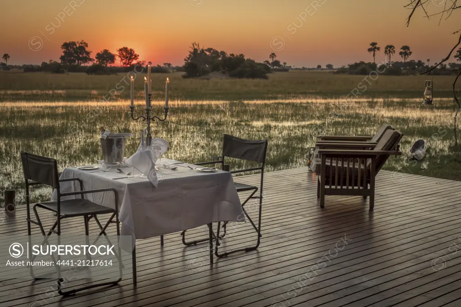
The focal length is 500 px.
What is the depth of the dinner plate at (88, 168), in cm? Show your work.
Endpoints: (77, 168), (98, 168)
True size ≈ 15.4 cm
Size in pixels = 98 - 77 = 21 px
Depth = focal length * true size / size in pixels = 500 * 15.4 / 21 = 366.7 cm
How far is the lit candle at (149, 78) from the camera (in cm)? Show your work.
Endpoints: (148, 63), (149, 93)
True size ≈ 20.1 cm
Size in pixels = sqrt((149 - 148)^2 + (93 - 63)^2) = 30 px
Depth = focal length * true size / size in pixels = 500 * 20.1 / 30 = 335.0 cm
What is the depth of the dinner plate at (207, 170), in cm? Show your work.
Endpoints: (195, 169), (216, 169)
True size ≈ 14.8 cm
Size in pixels = 216 - 195 = 21 px
Depth = focal length * true size / size in pixels = 500 * 14.8 / 21 = 352.4 cm
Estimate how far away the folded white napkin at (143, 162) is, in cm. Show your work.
Endpoints: (162, 139), (142, 174)
True size ≈ 26.3 cm
Size in pixels = sqrt((162 - 142)^2 + (174 - 139)^2) = 40 px
Depth = focal length * true size / size in pixels = 500 * 26.3 / 40 = 328.8 cm
